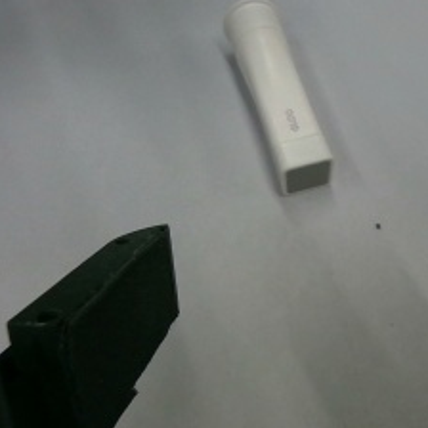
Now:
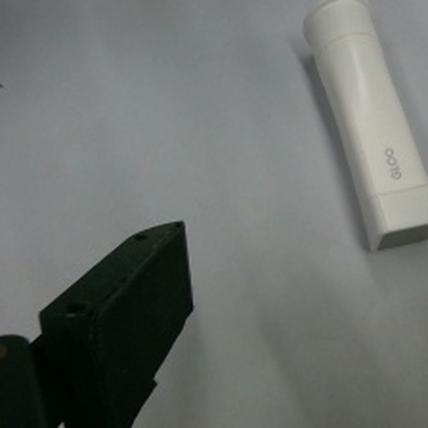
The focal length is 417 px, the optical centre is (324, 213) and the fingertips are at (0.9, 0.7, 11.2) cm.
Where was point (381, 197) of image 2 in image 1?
[282, 145]
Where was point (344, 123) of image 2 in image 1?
[257, 96]
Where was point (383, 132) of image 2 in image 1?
[284, 98]
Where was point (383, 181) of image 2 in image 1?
[284, 133]
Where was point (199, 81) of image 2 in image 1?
[139, 76]
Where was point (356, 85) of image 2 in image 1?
[263, 64]
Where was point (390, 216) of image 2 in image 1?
[290, 157]
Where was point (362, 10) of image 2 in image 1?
[268, 10]
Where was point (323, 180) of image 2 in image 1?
[244, 145]
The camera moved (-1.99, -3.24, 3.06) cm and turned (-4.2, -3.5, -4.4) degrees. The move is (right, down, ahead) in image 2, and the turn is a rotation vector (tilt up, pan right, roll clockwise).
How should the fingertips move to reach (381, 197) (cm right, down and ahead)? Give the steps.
Match in image 1: (282, 145)
Lens distortion: small
Corrected for the turn = (282, 145) rotated by (4.2, 3.5, 4.4) degrees = (314, 111)
Parallax in y = 111 - 197 = -86 px
Pixels from centre = 111 - 213 = -102 px
Depth = (focal length × move down - pixels from centre × move ahead) / parallax = (417 × (-3.24) - (-102) × 3.06) / (-86) = (-1351.08 - (-312.12)) / (-86) = -1038.96 / (-86) = 12.1 cm
Right of the camera = (x - centre x) × depth / focal length = (381 - 324) × 12.1 / 417 = 1.7 cm
Down from the camera = (y - centre y) × depth / focal length = (197 - 213) × 12.1 / 417 = -0.5 cm
From the fingertips = (right, down, depth) - fingertips = (1.7, -0.5, 12.1) - (0.9, 0.7, 11.2) = (0.8, -1.2, 0.9) cm
Between the fingers? maybe
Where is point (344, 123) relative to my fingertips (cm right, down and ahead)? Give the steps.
Match in image 1: (257, 96)
Lens distortion: small
Corrected for the turn = (257, 96) rotated by (4.2, 3.5, 4.4) degrees = (292, 59)
Parallax in y = 59 - 123 = -64 px
Pixels from centre = 59 - 213 = -154 px
Depth = (focal length × move down - pixels from centre × move ahead) / parallax = (417 × (-3.24) - (-154) × 3.06) / (-64) = (-1351.08 - (-471.24)) / (-64) = -879.84 / (-64) = 13.7 cm
Right of the camera = (x - centre x) × depth / focal length = (344 - 324) × 13.7 / 417 = 0.7 cm
Down from the camera = (y - centre y) × depth / focal length = (123 - 213) × 13.7 / 417 = -3.0 cm
From the fingertips = (right, down, depth) - fingertips = (0.7, -3.0, 13.7) - (0.9, 0.7, 11.2) = (-0.2, -3.7, 2.5) cm
Between the fingers? no
